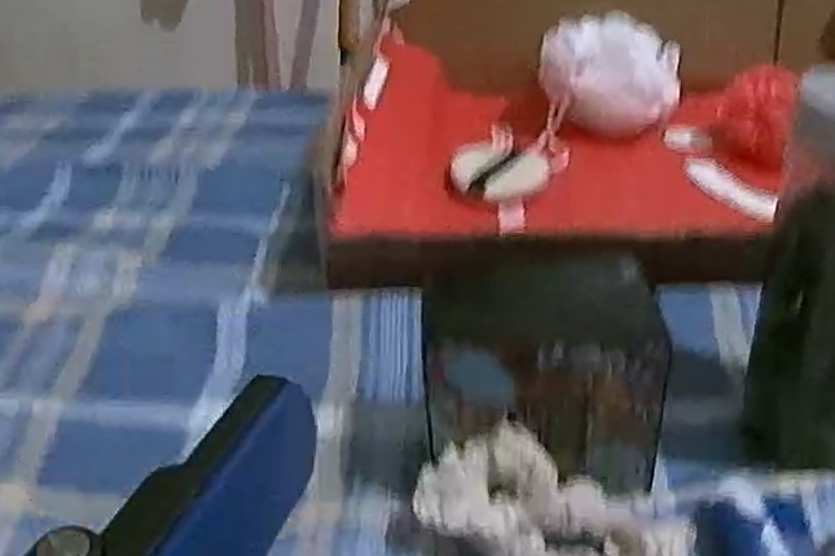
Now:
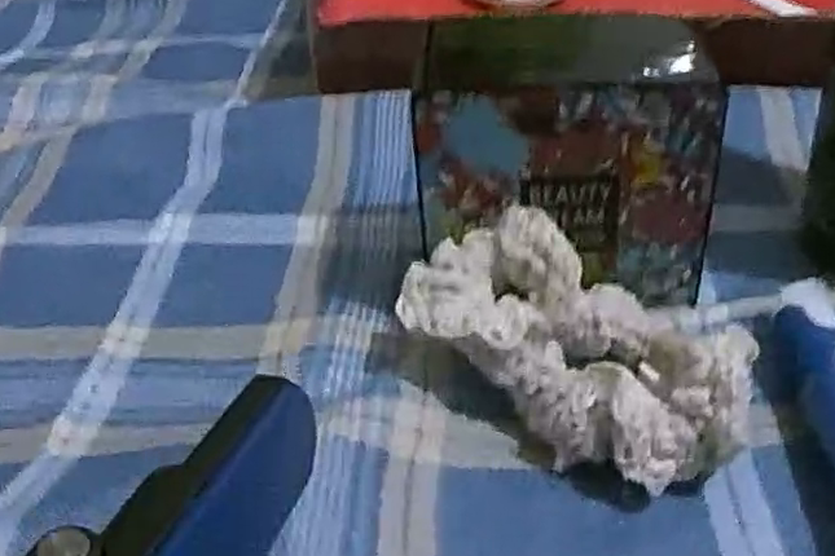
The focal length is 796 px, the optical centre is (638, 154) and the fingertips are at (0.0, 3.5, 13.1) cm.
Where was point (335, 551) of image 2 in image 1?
out of view
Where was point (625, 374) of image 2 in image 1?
out of view
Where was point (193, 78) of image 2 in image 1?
[211, 261]
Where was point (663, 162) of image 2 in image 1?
[621, 392]
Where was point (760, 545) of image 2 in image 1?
out of view
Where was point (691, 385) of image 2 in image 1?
out of view
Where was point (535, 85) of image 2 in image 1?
[519, 337]
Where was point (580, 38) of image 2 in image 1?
[554, 294]
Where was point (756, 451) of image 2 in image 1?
out of view
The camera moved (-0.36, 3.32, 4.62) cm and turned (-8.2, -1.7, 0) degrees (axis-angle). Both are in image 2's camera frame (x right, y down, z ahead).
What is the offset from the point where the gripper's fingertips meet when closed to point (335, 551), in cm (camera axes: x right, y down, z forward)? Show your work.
In image 1: out of view, so can't triangulate
Depth ≈ 13.0 cm
Right of the camera ≈ -5.8 cm
Down from the camera ≈ 7.6 cm
Offset = (right, down, depth) - fingertips = (-5.8, 7.6, 13.0) - (0.0, 3.5, 13.1) = (-5.8, 4.1, -0.1) cm
If I closed now, would that point be between the fingertips? no
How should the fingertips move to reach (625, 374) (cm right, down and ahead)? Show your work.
In image 1: out of view, so can't triangulate
Depth ≈ 15.4 cm
Right of the camera ≈ -0.3 cm
Down from the camera ≈ 4.4 cm
Offset = (right, down, depth) - fingertips = (-0.3, 4.4, 15.4) - (0.0, 3.5, 13.1) = (-0.3, 0.9, 2.3) cm
If I closed now, would that point be between the fingertips? no
